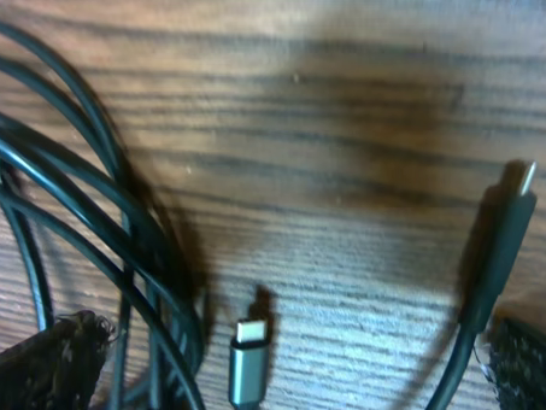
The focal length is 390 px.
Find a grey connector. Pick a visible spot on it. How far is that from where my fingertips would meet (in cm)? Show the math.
Where the fingertips would meet: pixel (303, 334), depth ≈ 9.5 cm
Grey connector: pixel (250, 345), depth ≈ 11.3 cm
Forward = object depth - fingertip depth = 11.3 - 9.5 = 1.8 cm
Right of the fingertips ≈ -1.5 cm
Down from the fingertips ≈ 1.0 cm
Distance = √(forward² + right² + down²) = √(1.8² + (-1.5)² + 1.0²) = 2.5 cm
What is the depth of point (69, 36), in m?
0.104
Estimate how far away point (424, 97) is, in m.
0.089
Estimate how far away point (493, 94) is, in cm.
8.6
